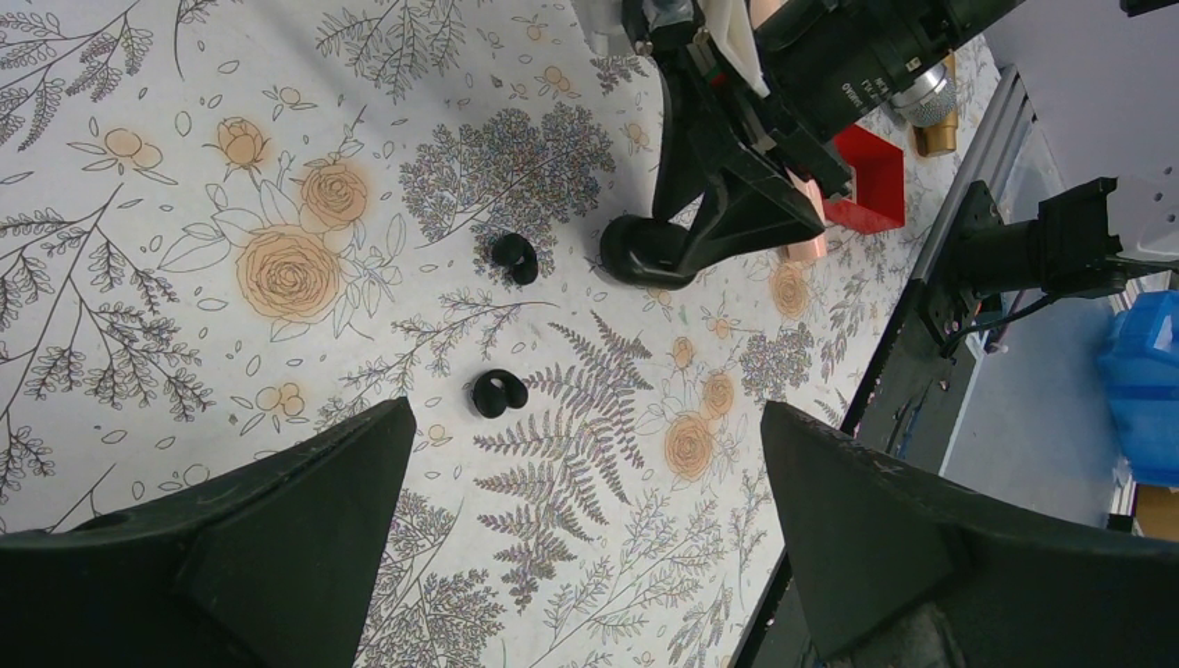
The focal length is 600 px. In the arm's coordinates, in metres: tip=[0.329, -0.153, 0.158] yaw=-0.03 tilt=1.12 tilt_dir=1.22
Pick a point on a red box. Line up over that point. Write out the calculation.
Red box: pixel (869, 212)
Where the gripper would land: (406, 422)
Gap right in the picture ≈ 0.322 m
Gap up in the picture ≈ 0.158 m
Picture right, in the arm's axes = (cos(yaw), sin(yaw)) = (cos(-0.03), sin(-0.03)) = (1.000, -0.030)
Picture up, in the arm's axes = (-sin(yaw), cos(yaw)) = (0.030, 1.000)
Move = gap right × picture right + gap up × picture up = 0.322 × (1.000, -0.030) + 0.158 × (0.030, 1.000) = (0.327, 0.148) m
Target = tip + move = (0.329, -0.153) + (0.327, 0.148) = (0.656, -0.005) m
Length of the move = √(0.327² + 0.148²) = 0.359 m
Lined up before the move (within 0.02 m)? 0.359 ≥ 0.02, so no
